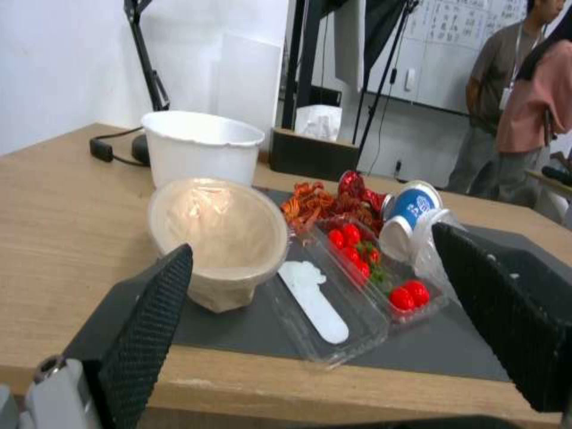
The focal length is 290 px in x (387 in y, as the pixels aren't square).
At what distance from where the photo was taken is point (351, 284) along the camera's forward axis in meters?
0.362

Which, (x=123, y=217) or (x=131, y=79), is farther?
(x=131, y=79)

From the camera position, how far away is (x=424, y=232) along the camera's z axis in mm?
400

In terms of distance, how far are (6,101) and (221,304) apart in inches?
34.54

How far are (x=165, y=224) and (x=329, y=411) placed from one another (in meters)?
0.209

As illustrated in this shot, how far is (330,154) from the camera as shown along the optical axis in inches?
29.33

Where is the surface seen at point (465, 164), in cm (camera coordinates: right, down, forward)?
(146.3, -33.3, 235.5)

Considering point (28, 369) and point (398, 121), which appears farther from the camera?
point (398, 121)

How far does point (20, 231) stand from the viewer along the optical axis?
0.347 meters

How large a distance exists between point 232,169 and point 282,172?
269mm

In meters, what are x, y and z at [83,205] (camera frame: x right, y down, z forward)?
(-0.306, -0.015, 0.428)

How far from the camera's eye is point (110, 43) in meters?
0.732

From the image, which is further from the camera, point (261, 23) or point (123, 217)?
point (261, 23)

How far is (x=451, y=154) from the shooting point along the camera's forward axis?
313.0 centimetres

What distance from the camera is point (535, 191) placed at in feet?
5.615

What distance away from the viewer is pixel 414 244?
413mm

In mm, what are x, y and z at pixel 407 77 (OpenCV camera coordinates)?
(1052, -928, 2518)

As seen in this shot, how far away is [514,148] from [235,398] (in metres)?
2.131

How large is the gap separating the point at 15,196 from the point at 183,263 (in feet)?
1.534

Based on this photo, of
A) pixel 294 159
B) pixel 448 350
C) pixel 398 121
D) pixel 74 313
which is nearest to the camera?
pixel 74 313

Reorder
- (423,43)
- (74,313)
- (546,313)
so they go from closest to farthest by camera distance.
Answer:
(546,313) < (74,313) < (423,43)

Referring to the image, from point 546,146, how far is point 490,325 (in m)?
2.217

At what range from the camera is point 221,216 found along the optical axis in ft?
1.273
